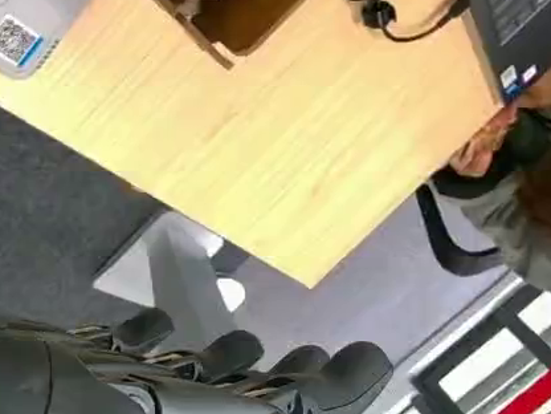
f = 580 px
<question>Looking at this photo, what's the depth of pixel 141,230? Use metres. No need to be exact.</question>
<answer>Maybe 1.67 metres.</answer>
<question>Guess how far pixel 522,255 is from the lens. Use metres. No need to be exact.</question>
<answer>Looks like 0.83 metres.</answer>
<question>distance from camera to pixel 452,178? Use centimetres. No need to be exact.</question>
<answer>I'd estimate 80 centimetres.</answer>
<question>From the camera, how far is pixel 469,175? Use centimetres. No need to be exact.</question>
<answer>Roughly 78 centimetres.</answer>
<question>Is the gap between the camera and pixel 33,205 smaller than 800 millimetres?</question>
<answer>Nope</answer>
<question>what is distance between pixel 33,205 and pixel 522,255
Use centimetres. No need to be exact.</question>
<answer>Best guess: 113 centimetres.</answer>
